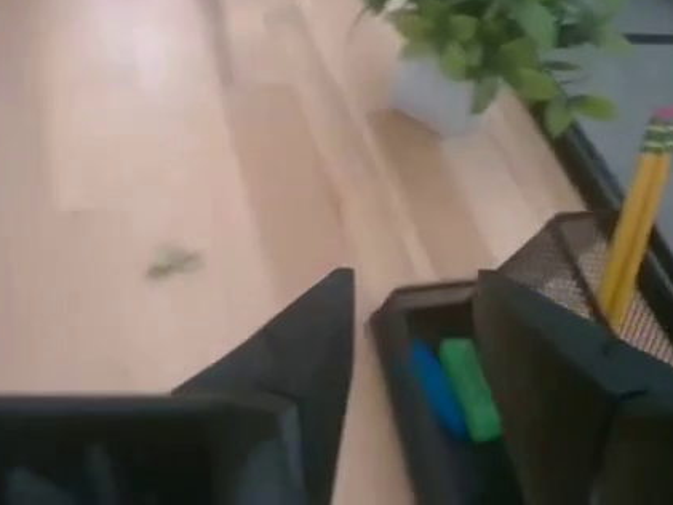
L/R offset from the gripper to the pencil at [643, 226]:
0.108 m to the right.
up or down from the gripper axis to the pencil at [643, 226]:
Down.
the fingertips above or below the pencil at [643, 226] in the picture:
Below.
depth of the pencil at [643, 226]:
0.218 m.
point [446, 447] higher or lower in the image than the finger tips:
Lower.
